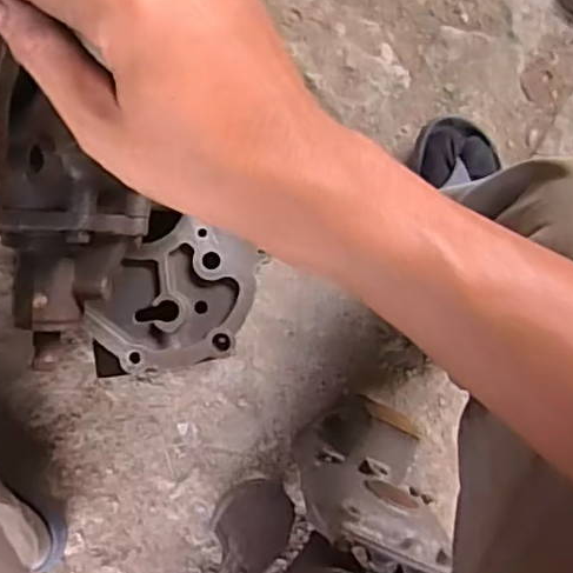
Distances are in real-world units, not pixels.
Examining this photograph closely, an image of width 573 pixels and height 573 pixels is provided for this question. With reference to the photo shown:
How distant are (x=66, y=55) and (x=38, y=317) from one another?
259 millimetres

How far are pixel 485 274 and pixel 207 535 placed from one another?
60.9 cm

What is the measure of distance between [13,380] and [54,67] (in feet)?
1.936

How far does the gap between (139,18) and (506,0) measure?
2.409ft

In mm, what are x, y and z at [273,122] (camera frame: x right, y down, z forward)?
(-4, -53, 230)

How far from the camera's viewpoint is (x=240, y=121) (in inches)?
8.80

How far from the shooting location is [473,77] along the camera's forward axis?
2.707 feet

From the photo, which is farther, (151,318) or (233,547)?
(233,547)

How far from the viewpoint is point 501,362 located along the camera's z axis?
257 mm

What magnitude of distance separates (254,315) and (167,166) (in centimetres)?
56.9

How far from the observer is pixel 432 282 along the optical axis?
247 millimetres

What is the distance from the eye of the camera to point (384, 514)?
0.608 meters

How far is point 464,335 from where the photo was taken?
0.256 meters

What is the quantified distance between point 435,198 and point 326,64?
576mm

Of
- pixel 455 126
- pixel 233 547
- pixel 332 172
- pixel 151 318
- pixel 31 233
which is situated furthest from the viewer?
pixel 455 126

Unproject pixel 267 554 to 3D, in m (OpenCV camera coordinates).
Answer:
(-0.016, 0.230, 0.644)

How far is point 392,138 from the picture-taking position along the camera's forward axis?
2.663ft

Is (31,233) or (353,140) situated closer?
(353,140)

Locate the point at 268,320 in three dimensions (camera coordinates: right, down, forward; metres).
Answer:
(-0.019, 0.036, 0.791)

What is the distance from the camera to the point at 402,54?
2.660 feet

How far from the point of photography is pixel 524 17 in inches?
32.10

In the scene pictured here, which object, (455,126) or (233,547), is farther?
(455,126)

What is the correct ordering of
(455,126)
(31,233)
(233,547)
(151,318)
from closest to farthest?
(31,233)
(151,318)
(233,547)
(455,126)
